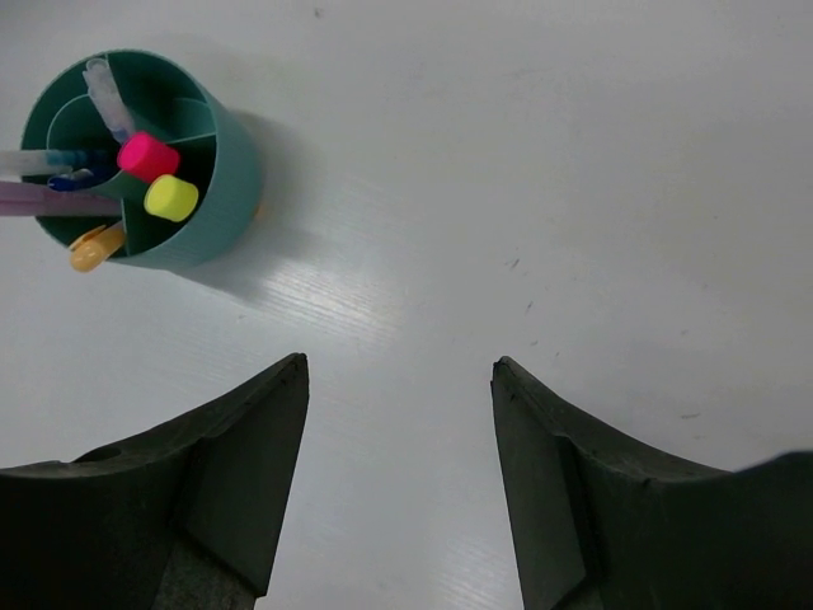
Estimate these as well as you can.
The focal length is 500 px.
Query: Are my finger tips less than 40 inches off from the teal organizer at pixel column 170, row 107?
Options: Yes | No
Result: Yes
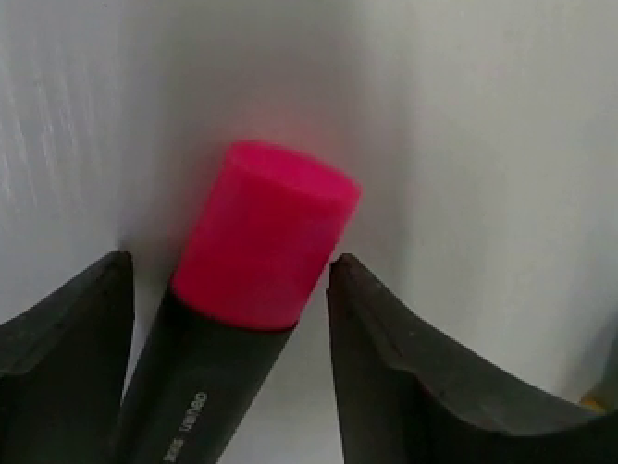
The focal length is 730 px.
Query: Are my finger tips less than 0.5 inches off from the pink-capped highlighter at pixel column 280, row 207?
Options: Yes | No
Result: No
